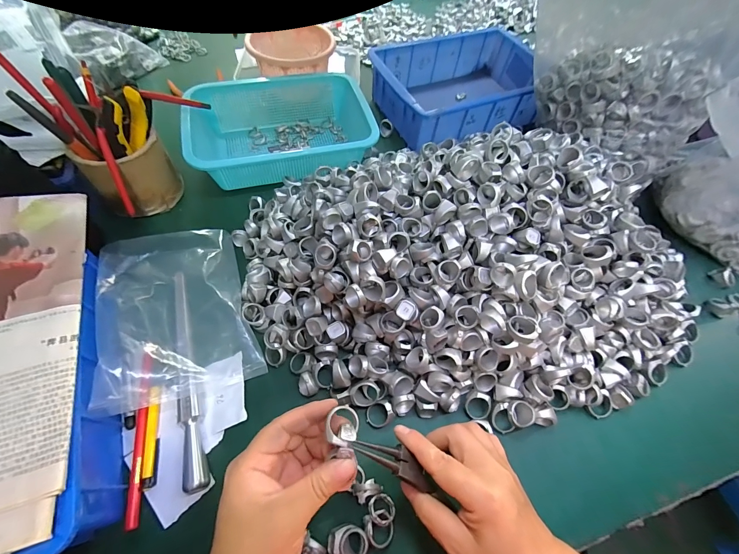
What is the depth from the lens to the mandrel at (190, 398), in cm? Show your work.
Opposite edges: (180, 274), (197, 493)
True size parallel to the image plane ≈ 22.8 cm
Size in pixels = √((197 - 180)² + (493 - 274)²) = 220 px
Focal length ≈ 320 px
Depth = focal length · true size / size in pixels = 320 · 22.8 / 220 = 33.2 cm
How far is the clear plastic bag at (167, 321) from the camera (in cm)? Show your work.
Opposite edges: (178, 231), (178, 397)
True size parallel to the image plane ≈ 17.8 cm
Size in pixels = 397 - 231 = 166 px
Depth = focal length · true size / size in pixels = 320 · 17.8 / 166 = 34.3 cm
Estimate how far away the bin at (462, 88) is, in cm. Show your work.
Opposite edges: (374, 101), (533, 75)
True size parallel to the image plane ≈ 30.0 cm
Size in pixels = √((533 - 374)² + (101 - 75)²) = 161 px
Depth = focal length · true size / size in pixels = 320 · 30.0 / 161 = 59.6 cm
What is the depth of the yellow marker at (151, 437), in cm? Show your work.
Opposite edges: (155, 395), (147, 488)
True size parallel to the image plane ≈ 8.9 cm
Size in pixels = √((155 - 147)² + (488 - 395)²) = 93 px
Depth = focal length · true size / size in pixels = 320 · 8.9 / 93 = 30.6 cm
